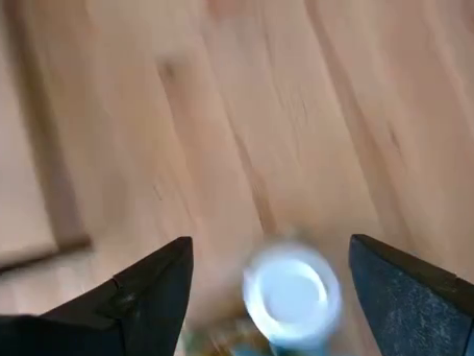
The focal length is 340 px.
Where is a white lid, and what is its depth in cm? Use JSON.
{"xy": [292, 285], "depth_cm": 15.9}
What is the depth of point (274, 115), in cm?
27.5
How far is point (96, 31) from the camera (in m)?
0.294
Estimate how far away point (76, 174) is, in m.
0.287
